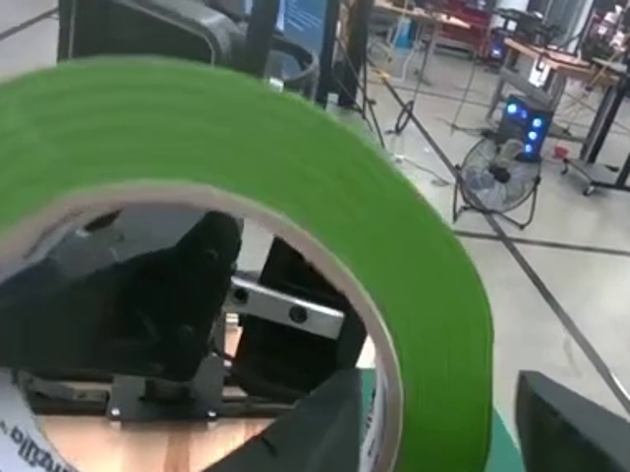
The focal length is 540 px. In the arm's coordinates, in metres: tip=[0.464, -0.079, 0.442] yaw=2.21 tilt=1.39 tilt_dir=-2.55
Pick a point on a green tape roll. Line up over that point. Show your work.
Green tape roll: pixel (94, 122)
Going straight down, the gripper lands at: (443, 390)
Gap right in the picture ≈ -0.068 m
Gap up in the picture ≈ 0.004 m
Picture right, in the arm's axes = (cos(yaw), sin(yaw)) = (cos(2.21), sin(2.21)) = (-0.597, 0.803)
Picture up, in the arm's axes = (-sin(yaw), cos(yaw)) = (-0.803, -0.597)
Move = gap right × picture right + gap up × picture up = -0.068 × (-0.597, 0.803) + 0.004 × (-0.803, -0.597) = (0.037, -0.057) m
Goal = tip + move = (0.464, -0.079) + (0.037, -0.057) = (0.501, -0.136) m
Length of the move = √(0.037² + (-0.057)²) = 0.068 m
Lined up already (within 0.02 m)? 0.068 ≥ 0.02, so no
